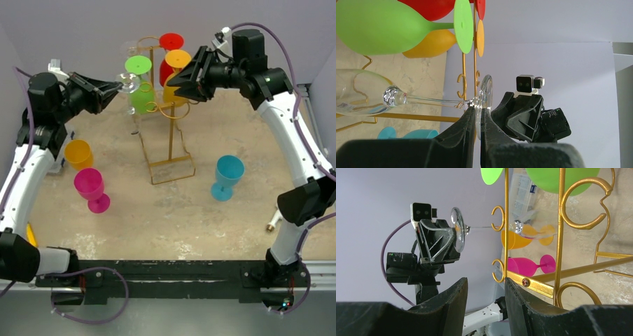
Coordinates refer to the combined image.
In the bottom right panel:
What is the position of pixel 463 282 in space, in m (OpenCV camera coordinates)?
(-0.019, 0.023, 0.122)

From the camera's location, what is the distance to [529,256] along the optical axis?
25.51 inches

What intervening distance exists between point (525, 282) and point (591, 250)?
353mm

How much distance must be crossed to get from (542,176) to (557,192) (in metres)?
0.039

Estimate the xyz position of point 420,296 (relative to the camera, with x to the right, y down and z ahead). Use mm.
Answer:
(-167, 107, 377)

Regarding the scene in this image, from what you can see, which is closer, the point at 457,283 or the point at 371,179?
the point at 457,283

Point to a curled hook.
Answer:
(499, 219)

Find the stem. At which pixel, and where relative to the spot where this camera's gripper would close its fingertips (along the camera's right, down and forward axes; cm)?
(483, 227), offset (-1.9, -15.9, 62.8)

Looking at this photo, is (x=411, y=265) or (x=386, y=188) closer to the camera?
(x=411, y=265)

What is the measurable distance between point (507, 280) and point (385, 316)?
0.106m

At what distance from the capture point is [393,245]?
63.5 centimetres

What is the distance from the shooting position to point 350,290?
63.0 centimetres

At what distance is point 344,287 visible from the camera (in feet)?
2.018

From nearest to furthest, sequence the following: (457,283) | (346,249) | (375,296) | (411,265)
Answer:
(457,283), (411,265), (346,249), (375,296)

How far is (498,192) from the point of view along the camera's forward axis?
29.09 inches

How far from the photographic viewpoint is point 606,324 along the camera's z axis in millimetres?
30

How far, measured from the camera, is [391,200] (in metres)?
0.572

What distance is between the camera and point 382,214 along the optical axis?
57.8 cm

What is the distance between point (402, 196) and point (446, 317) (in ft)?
2.132
